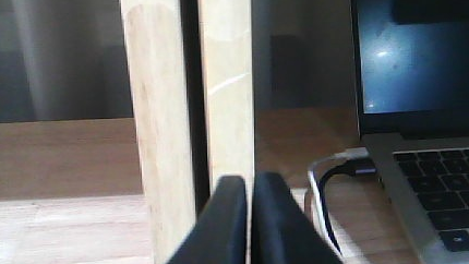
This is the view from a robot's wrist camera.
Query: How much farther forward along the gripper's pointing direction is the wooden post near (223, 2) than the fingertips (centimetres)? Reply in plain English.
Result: I'd say 5.0 cm.
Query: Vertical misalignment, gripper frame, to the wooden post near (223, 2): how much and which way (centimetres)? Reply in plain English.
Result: Shift 3.5 cm up to line up.
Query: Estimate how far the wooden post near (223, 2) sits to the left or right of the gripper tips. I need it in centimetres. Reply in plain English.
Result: Roughly 0.6 cm to the left.
